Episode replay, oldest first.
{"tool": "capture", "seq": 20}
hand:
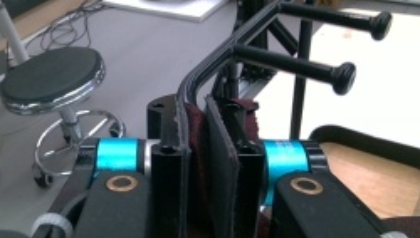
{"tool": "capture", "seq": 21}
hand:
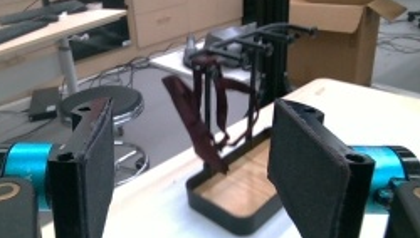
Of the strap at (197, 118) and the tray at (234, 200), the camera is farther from the tray.
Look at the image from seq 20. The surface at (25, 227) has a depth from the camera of one hundred ten centimetres.
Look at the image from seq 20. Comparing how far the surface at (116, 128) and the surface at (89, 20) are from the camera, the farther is the surface at (89, 20).
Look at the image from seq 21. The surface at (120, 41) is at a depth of two hundred ninety-four centimetres.
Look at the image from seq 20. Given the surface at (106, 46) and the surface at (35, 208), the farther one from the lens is the surface at (106, 46).
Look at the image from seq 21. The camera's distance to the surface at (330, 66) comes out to two hundred twenty-one centimetres.
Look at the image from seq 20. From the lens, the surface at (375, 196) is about thirty-one centimetres away.
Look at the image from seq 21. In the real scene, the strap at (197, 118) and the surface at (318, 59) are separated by two hundred one centimetres, point to point.
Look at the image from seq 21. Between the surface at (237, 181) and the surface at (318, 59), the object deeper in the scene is the surface at (318, 59).
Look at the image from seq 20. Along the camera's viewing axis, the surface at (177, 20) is two hundred thirteen centimetres out.
